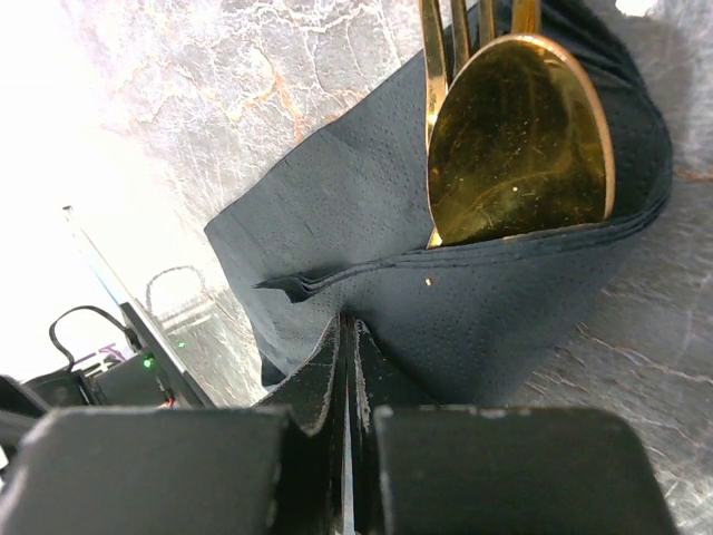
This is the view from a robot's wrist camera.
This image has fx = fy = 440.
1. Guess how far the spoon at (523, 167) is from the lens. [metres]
Approximately 0.080 m
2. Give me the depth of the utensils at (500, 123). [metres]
Approximately 0.078 m
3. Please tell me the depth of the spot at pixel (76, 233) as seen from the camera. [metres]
Approximately 0.623 m
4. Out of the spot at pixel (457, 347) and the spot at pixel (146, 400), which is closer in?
The spot at pixel (457, 347)
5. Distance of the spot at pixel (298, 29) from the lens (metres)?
Approximately 0.115 m
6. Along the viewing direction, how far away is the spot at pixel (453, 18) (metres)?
Approximately 0.080 m
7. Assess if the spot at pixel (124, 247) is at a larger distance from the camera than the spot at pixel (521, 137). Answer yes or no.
Yes
